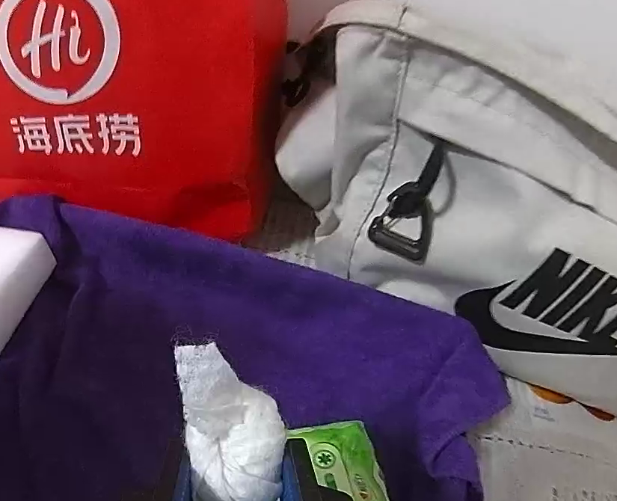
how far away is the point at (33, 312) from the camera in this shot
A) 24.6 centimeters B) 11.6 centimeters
A)
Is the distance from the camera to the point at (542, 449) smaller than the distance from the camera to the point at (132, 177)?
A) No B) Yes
B)
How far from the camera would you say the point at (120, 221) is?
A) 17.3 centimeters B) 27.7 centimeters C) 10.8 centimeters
B)
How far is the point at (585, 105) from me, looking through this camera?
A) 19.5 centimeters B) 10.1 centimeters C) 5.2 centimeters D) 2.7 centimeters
A)
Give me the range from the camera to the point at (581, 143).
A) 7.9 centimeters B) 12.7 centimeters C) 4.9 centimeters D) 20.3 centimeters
D)
